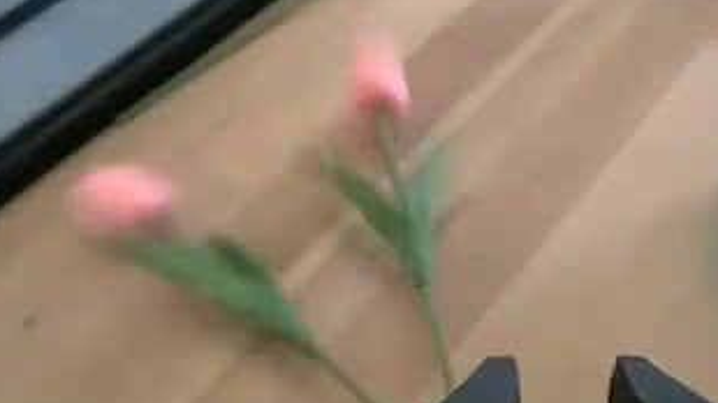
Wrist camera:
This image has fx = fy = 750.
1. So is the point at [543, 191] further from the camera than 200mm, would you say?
Yep.
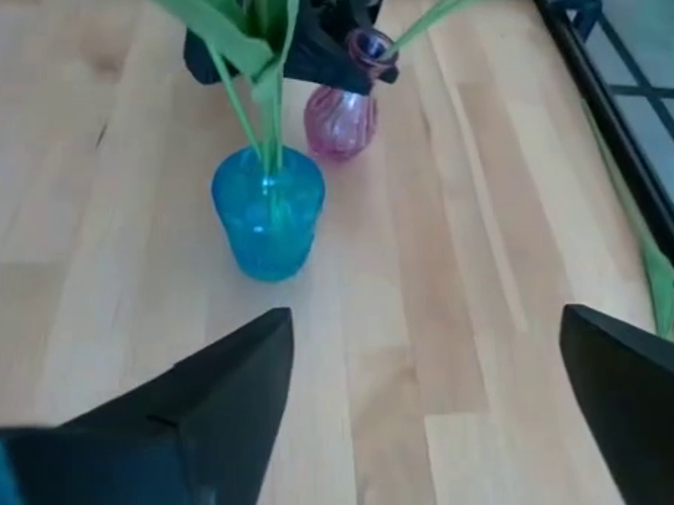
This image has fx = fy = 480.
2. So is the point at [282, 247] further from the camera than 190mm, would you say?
Yep.
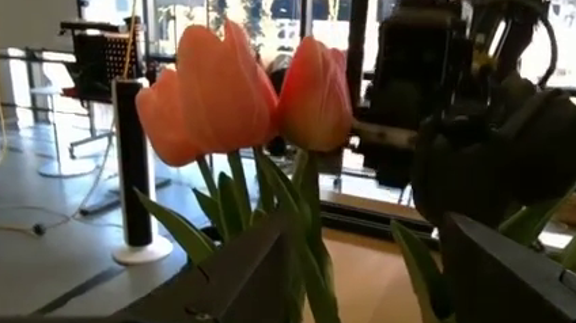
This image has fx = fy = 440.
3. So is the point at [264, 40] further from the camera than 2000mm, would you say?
Yep.
